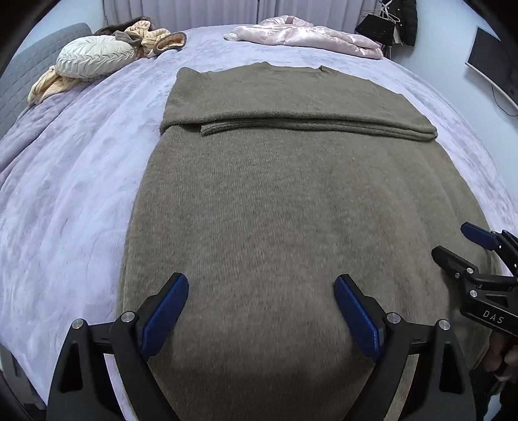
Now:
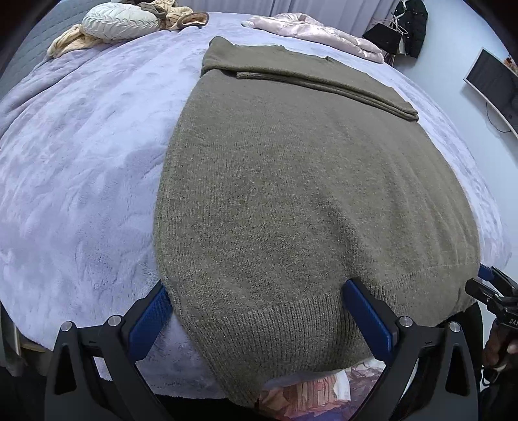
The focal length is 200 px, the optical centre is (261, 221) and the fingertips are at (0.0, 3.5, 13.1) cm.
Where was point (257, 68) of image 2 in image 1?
[227, 114]
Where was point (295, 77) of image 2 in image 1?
[278, 118]
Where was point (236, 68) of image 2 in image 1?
[199, 120]
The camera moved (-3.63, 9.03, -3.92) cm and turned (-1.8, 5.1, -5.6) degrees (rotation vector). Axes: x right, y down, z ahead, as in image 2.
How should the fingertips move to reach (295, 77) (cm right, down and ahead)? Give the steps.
Same point in image 1: (278, 118)
Lens distortion: too large to triangulate
Depth by eye ≈ 22.5 cm
Right of the camera ≈ 4.9 cm
Down from the camera ≈ -20.2 cm
From the fingertips = (right, down, depth) − fingertips = (4.9, -20.2, 22.5) − (0.0, 3.5, 13.1) = (4.9, -23.7, 9.4) cm
Would the fingertips close on that exact spot? no
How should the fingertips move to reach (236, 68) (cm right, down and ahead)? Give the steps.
Same point in image 1: (199, 120)
Lens distortion: significant, but it mostly cancels in the depth
Corrected for the turn = (199, 120) rotated by (1.8, -5.1, 5.6) degrees = (189, 102)
Disparity in x = 189 − 236 = -47 px
Pixels from centre = 189 − 261 = -72 px
Depth = (focal length × move right − pixels from centre × move ahead) / disparity = (200 × (-3.63) − (-72) × (-3.92)) / (-47) = (-726 − 282.24) / (-47) = -1008.24 / (-47) = 21.5 cm
Right of the camera ≈ -3.3 cm
Down from the camera ≈ -21.2 cm
From the fingertips = (right, down, depth) − fingertips = (-3.3, -21.2, 21.5) − (0.0, 3.5, 13.1) = (-3.3, -24.7, 8.4) cm
Would the fingertips close on that exact spot? no
